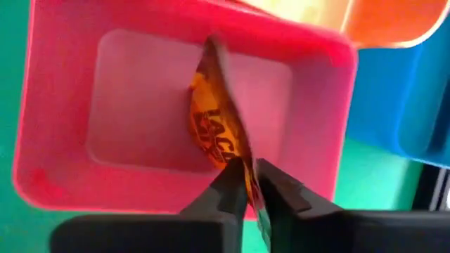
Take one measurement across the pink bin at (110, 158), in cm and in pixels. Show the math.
True size ~ 18.6 cm
Edge pixels: (22, 103), (348, 110)
Size in the image = sqrt((348 - 22)**2 + (110 - 103)**2) = 326 px
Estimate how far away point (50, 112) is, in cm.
13.2
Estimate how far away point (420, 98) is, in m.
0.242
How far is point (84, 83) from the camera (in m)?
0.163
